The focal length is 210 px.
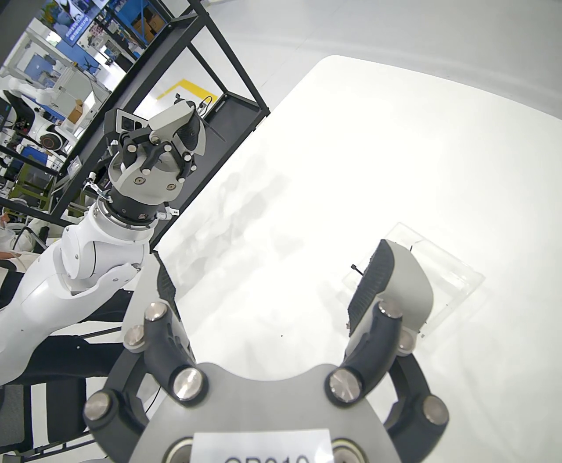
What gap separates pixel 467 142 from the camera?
26.0 cm

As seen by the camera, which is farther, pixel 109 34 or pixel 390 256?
pixel 109 34

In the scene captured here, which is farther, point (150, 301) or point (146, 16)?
point (146, 16)

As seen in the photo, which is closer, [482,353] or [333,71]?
[482,353]

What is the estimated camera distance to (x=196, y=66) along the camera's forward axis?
6.483 feet

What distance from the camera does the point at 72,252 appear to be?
0.838 ft

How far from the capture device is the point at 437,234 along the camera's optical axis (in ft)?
0.800

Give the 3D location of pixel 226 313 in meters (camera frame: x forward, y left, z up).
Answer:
(0.339, 0.083, -0.140)

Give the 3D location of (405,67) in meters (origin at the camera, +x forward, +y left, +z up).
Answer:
(0.922, -0.576, 0.730)

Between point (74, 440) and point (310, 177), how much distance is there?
1302 millimetres

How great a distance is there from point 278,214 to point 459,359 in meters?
0.285

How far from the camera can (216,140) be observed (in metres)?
0.825

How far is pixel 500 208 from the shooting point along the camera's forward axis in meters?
0.221

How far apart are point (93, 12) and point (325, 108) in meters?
3.648

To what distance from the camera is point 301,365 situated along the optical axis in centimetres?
26.1

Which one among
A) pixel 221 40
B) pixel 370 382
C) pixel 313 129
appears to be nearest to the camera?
pixel 370 382

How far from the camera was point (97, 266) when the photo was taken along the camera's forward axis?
268mm

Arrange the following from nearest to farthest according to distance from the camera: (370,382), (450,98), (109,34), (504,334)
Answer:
(370,382) < (504,334) < (450,98) < (109,34)

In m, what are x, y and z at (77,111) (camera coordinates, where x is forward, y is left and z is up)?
(1.997, 2.041, 1.171)

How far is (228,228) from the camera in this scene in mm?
402

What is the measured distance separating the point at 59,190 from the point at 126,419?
1003 millimetres

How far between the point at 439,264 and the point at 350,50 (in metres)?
1.365

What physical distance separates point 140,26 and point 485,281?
4078mm
